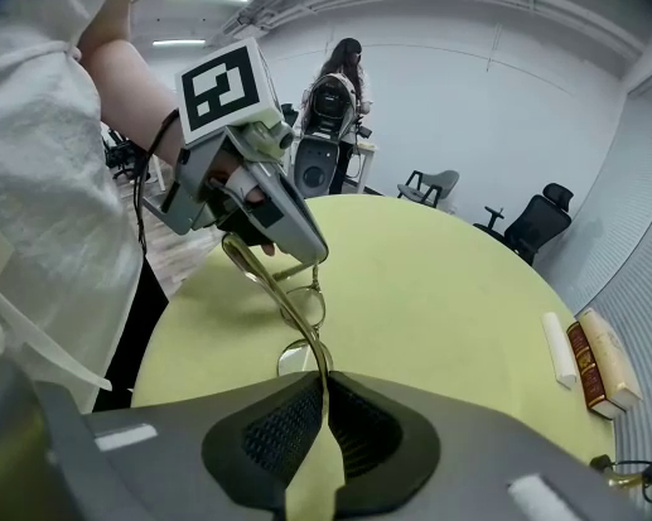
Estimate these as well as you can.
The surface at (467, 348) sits 0.205 m from the camera.
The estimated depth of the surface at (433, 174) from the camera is 1.871 m.
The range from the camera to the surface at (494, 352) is 0.204 m.
